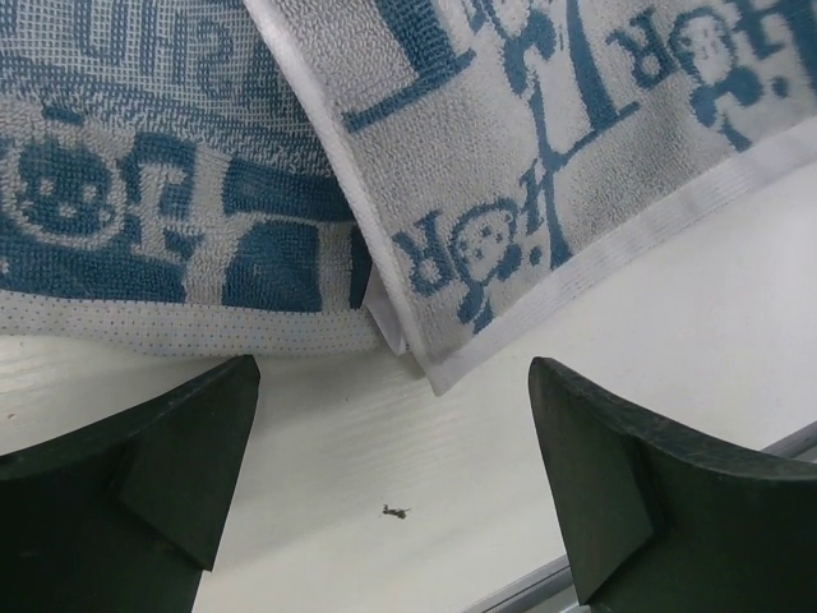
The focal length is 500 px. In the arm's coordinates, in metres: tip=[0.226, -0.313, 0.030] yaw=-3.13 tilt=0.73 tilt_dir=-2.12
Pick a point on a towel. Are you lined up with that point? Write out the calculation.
Towel: at (176, 220)
Where the gripper would land if lowered vertically: (370, 348)
Gap right in the image ~ -0.052 m
Gap up in the image ~ 0.046 m
Image right, in the arm's axes = (cos(yaw), sin(yaw)) = (cos(-3.13), sin(-3.13)) = (-1.000, -0.012)
Image up, in the arm's axes = (-sin(yaw), cos(yaw)) = (0.012, -1.000)
Move = gap right * image right + gap up * image up = -0.052 * (-1.000, -0.012) + 0.046 * (0.012, -1.000) = (0.053, -0.045) m
Target = tip + move = (0.226, -0.313) + (0.053, -0.045) = (0.279, -0.358) m
Length of the move = sqrt(0.053**2 + (-0.045)**2) = 0.070 m
Lined up (within 0.02 m)? 0.070 >= 0.02, so no
